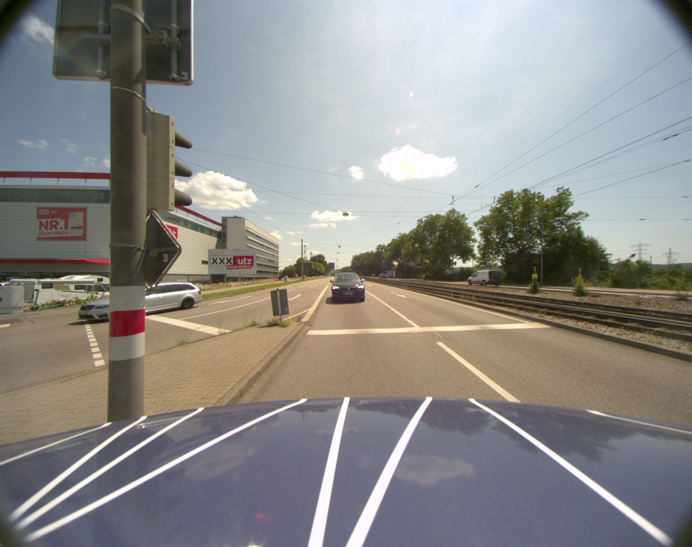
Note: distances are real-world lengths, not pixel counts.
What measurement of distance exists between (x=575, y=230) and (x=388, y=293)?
89.7 feet

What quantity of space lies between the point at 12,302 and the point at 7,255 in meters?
81.5

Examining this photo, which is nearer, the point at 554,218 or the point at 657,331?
the point at 657,331

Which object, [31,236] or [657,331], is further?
[31,236]

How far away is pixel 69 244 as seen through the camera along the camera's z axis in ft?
196

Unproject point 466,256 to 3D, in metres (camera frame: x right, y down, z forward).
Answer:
(26.51, -4.36, 53.90)

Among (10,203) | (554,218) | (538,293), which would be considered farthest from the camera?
(10,203)

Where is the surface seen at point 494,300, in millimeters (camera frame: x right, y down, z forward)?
(8771, 1429, 14538)

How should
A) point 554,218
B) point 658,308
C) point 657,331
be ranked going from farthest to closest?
point 554,218
point 658,308
point 657,331

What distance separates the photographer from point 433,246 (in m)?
56.6

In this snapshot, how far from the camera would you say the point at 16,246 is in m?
59.5

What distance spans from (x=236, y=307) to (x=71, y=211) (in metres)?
79.6

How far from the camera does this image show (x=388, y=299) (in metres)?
14.1

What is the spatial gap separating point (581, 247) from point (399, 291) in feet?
92.6

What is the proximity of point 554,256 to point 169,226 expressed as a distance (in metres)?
98.9

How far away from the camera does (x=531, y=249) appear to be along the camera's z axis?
34865mm

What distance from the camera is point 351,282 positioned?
1412 centimetres

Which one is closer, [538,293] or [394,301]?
[394,301]

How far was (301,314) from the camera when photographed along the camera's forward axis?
10.2m

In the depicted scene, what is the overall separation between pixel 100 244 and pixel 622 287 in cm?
9577

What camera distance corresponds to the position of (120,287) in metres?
39.9

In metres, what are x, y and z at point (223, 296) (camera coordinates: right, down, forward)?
(-9.48, 1.55, 18.63)

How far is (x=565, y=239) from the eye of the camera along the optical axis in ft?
97.6
